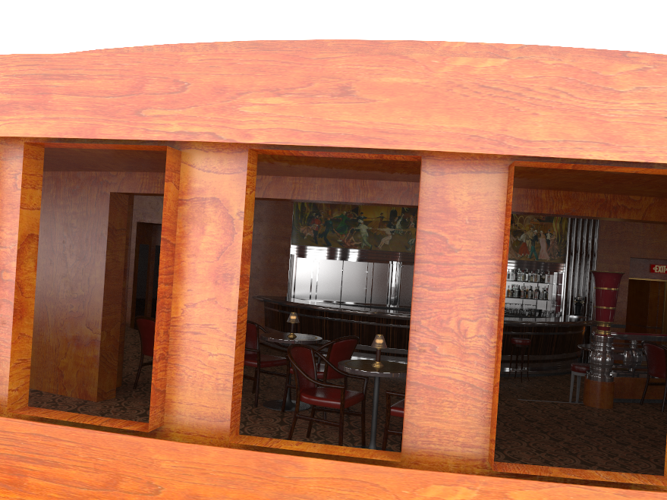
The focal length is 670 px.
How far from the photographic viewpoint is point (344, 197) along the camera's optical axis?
231 inches

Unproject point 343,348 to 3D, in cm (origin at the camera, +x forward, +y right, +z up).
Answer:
(647, 10, -95)

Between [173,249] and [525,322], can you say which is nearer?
[173,249]

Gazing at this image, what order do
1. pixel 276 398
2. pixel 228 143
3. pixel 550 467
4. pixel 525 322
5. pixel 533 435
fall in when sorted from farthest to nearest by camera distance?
1. pixel 525 322
2. pixel 276 398
3. pixel 533 435
4. pixel 228 143
5. pixel 550 467

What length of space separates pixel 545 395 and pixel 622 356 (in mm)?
2449

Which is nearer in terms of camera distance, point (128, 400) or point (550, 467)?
point (550, 467)

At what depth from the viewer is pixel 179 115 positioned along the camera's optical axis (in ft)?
10.8

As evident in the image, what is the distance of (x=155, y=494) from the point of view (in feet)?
10.7

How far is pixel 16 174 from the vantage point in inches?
149

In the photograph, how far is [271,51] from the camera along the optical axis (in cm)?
615

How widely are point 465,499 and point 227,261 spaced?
1.63 m

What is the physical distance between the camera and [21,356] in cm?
365

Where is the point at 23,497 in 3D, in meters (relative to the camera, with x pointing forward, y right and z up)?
(3.46, -1.60, -1.28)

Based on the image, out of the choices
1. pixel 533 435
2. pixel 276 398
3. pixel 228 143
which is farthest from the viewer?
pixel 276 398

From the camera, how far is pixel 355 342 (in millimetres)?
6606

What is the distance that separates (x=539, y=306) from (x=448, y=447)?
1295 centimetres

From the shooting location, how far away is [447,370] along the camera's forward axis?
3274mm

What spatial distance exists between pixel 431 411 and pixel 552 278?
13079 millimetres

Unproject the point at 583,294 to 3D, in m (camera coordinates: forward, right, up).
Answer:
(15.09, 5.64, -0.99)

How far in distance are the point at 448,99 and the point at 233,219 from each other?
48.3 inches

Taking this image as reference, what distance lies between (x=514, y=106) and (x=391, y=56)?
61cm

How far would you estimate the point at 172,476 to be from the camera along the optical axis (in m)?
3.26
